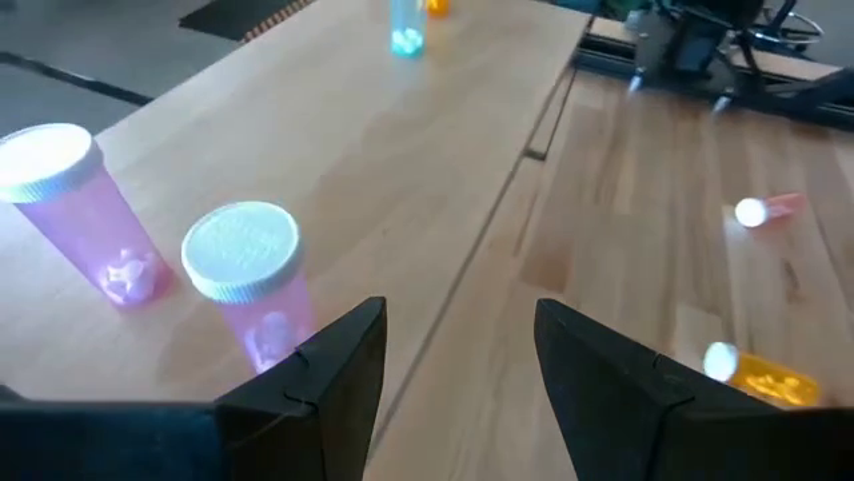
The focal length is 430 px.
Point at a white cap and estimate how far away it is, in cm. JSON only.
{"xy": [51, 158], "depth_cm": 11.4}
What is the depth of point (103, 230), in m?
0.131
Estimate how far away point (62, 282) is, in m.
0.163
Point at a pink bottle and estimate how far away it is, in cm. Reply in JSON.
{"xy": [58, 185], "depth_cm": 11.2}
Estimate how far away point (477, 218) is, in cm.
19.8
